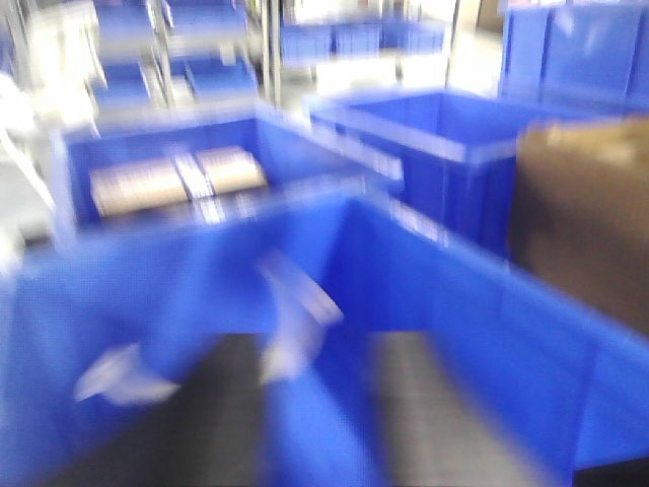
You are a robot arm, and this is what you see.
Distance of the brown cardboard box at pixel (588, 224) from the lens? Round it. 51 cm
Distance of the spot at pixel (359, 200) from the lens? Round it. 50 cm
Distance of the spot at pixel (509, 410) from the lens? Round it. 36 cm
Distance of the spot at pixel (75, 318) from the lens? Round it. 42 cm
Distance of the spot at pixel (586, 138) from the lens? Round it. 60 cm
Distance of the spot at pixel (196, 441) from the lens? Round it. 8 cm
